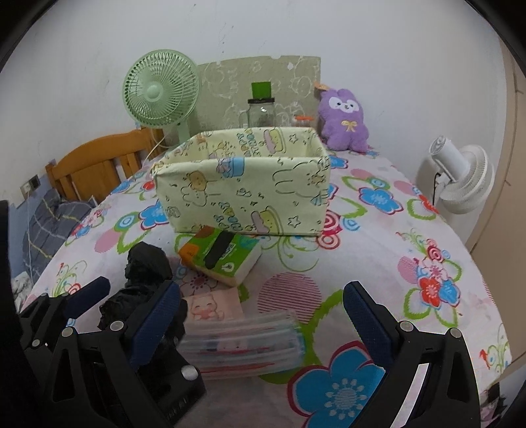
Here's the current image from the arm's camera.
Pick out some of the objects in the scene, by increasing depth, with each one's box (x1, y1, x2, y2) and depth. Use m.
1. pink paper card: [184, 287, 244, 321]; 0.165 m
2. green fan: [123, 50, 200, 142]; 0.349 m
3. purple plush toy: [316, 84, 369, 152]; 0.462 m
4. glass jar: [239, 98, 275, 128]; 0.463 m

